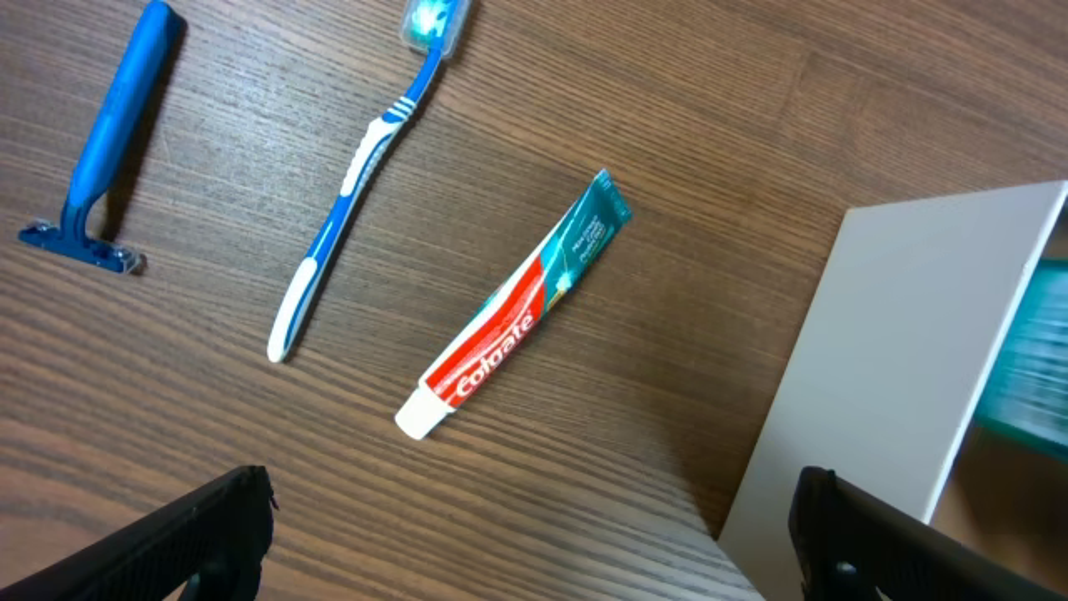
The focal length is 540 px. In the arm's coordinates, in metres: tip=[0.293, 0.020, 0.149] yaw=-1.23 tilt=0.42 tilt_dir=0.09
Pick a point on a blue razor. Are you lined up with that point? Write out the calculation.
Blue razor: at (64, 239)
Going straight down, the gripper lands at: (496, 364)
Error right in the picture: about -0.174 m
Error up in the picture: about 0.051 m
Picture right, in the arm's axes = (cos(yaw), sin(yaw)) = (cos(-1.23), sin(-1.23)) = (0.334, -0.942)
Picture up, in the arm's axes = (-sin(yaw), cos(yaw)) = (0.942, 0.334)
Move = error right * picture right + error up * picture up = -0.174 * (0.334, -0.942) + 0.051 * (0.942, 0.334) = (-0.010, 0.181) m
New position = tip + move = (0.293, 0.020) + (-0.010, 0.181) = (0.283, 0.201) m
Length of the move = sqrt((-0.010)^2 + 0.181^2) = 0.181 m
Lined up (within 0.02 m)? 0.181 >= 0.02, so no
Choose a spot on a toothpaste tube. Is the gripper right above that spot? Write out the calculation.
Toothpaste tube: at (518, 306)
Going straight down, the gripper lands at: (496, 364)
Error right in the picture: about 0.009 m
Error up in the picture: about 0.025 m
Picture right, in the arm's axes = (cos(yaw), sin(yaw)) = (cos(-1.23), sin(-1.23)) = (0.334, -0.942)
Picture up, in the arm's axes = (-sin(yaw), cos(yaw)) = (0.942, 0.334)
Move = error right * picture right + error up * picture up = 0.009 * (0.334, -0.942) + 0.025 * (0.942, 0.334) = (0.027, 0.000) m
New position = tip + move = (0.293, 0.020) + (0.027, 0.000) = (0.320, 0.020) m
Length of the move = sqrt(0.027^2 + 0.000^2) = 0.027 m
Lined up (within 0.02 m)? 0.027 >= 0.02, so no
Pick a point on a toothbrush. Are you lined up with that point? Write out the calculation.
Toothbrush: at (431, 24)
Going straight down, the gripper lands at: (496, 364)
Error right in the picture: about -0.029 m
Error up in the picture: about 0.145 m
Picture right, in the arm's axes = (cos(yaw), sin(yaw)) = (cos(-1.23), sin(-1.23)) = (0.334, -0.942)
Picture up, in the arm's axes = (-sin(yaw), cos(yaw)) = (0.942, 0.334)
Move = error right * picture right + error up * picture up = -0.029 * (0.334, -0.942) + 0.145 * (0.942, 0.334) = (0.127, 0.076) m
New position = tip + move = (0.293, 0.020) + (0.127, 0.076) = (0.420, 0.096) m
Length of the move = sqrt(0.127^2 + 0.076^2) = 0.148 m
Lined up (within 0.02 m)? 0.148 >= 0.02, so no
